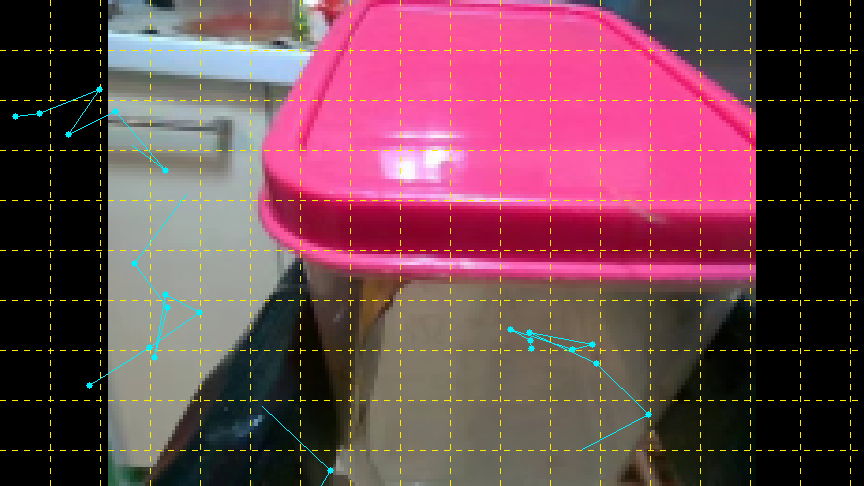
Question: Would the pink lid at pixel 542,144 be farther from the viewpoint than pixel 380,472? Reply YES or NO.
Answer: NO

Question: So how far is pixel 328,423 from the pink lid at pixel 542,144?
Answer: 2.1 inches

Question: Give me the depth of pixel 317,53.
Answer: 3.2 inches

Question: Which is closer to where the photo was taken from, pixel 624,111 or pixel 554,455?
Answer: pixel 624,111

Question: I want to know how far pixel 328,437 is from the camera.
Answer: 3.1 inches

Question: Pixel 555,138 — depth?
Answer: 2.5 inches

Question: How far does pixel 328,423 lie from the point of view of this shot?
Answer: 3.1 inches

